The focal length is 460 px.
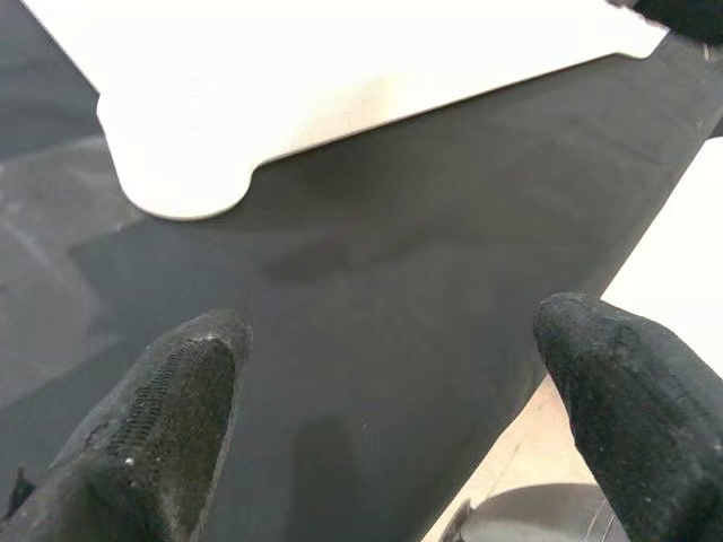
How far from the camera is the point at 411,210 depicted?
233mm

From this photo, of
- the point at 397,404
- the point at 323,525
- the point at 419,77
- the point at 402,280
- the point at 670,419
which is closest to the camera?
the point at 670,419

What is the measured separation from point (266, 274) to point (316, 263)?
0.074 feet

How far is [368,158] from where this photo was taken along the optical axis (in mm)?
249

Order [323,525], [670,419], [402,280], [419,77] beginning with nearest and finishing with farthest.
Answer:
[670,419]
[323,525]
[402,280]
[419,77]

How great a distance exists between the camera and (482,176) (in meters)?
0.268

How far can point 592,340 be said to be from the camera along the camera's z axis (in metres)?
0.080

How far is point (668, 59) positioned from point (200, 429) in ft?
1.876

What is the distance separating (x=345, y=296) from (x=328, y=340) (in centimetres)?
2.3

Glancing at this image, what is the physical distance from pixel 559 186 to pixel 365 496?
22.1 cm

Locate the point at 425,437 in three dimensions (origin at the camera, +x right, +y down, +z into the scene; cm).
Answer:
(2.1, 5.9, 16.0)

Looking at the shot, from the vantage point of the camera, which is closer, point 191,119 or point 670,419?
point 670,419

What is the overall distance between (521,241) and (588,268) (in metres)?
0.040

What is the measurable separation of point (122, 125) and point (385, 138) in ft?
0.457

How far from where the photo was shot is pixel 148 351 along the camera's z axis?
0.253 ft

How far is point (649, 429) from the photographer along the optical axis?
6.6 centimetres

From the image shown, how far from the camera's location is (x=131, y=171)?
7.21 inches

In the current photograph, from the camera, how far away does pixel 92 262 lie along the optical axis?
16.7 cm

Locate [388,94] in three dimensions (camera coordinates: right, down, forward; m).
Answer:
(0.013, -0.095, 0.249)

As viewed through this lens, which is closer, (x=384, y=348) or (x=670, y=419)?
(x=670, y=419)

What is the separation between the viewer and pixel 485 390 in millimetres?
179

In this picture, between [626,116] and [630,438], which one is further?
[626,116]

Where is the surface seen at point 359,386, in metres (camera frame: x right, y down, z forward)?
(-0.001, 0.042, 0.165)
